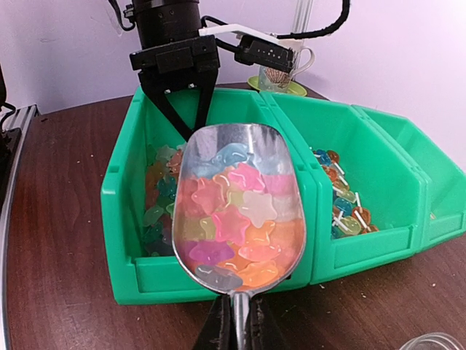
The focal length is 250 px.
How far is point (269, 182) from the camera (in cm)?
11.6
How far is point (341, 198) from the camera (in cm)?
24.1
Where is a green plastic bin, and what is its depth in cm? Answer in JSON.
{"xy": [143, 280], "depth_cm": 12.1}
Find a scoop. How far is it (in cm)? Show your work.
Location: (240, 225)
Edge pixels: (172, 236), (305, 236)
Apparent span = 305 - 172 = 133 px
Physical span ~ 5.4 cm
Depth = focal length * physical span / apparent span = 250 * 5.4 / 133 = 10.2 cm
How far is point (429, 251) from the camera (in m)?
0.25
